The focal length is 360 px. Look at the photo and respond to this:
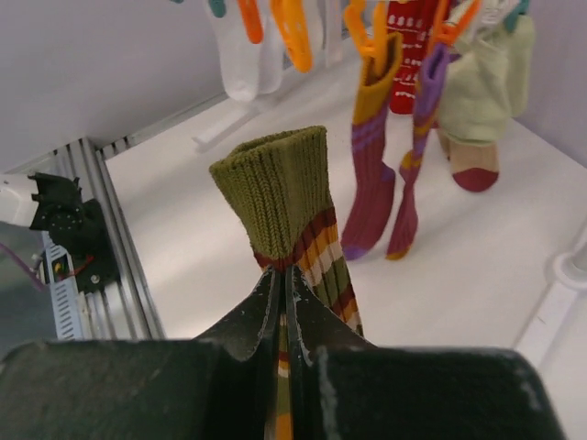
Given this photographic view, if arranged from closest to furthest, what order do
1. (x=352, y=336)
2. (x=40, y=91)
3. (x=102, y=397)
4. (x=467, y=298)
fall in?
(x=102, y=397) → (x=352, y=336) → (x=467, y=298) → (x=40, y=91)

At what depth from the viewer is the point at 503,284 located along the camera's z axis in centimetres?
49.8

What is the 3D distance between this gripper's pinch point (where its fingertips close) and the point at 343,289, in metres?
0.042

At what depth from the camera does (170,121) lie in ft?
2.736

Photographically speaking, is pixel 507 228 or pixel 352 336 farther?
pixel 507 228

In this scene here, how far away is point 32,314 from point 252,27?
0.590 m

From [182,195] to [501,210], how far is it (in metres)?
0.548

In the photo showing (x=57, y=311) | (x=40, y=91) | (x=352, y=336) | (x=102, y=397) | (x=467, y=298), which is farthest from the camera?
(x=40, y=91)

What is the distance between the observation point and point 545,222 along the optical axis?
0.535 metres

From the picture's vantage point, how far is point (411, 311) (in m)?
0.499

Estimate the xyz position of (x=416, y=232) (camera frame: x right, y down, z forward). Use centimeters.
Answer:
(19.3, 1.5, 56.2)

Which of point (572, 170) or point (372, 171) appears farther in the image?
point (572, 170)

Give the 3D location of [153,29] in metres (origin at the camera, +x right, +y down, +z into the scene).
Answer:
(-0.283, -0.392, 0.721)

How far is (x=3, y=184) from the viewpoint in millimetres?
490

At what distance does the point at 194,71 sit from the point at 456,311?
73.1 cm

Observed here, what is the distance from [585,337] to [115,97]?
92.9 cm

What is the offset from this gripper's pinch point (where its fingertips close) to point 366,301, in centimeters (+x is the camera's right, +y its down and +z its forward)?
(10.9, 9.2, 36.8)

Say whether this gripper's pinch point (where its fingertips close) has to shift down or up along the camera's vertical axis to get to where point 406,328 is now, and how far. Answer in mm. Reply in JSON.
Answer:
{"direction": "down", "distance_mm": 124}

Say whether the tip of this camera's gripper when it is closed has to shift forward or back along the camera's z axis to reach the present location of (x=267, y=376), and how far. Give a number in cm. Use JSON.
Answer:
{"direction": "back", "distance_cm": 10.4}

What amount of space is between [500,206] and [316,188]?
20.33 inches

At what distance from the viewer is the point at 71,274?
61.9cm

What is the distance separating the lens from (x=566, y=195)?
55.4cm

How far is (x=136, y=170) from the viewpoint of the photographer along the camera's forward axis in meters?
0.735

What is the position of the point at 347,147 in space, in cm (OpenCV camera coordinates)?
(10.1, -14.3, 67.5)

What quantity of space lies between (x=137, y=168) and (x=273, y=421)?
2.484 ft

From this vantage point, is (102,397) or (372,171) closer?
(102,397)

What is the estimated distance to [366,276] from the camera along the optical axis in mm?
536
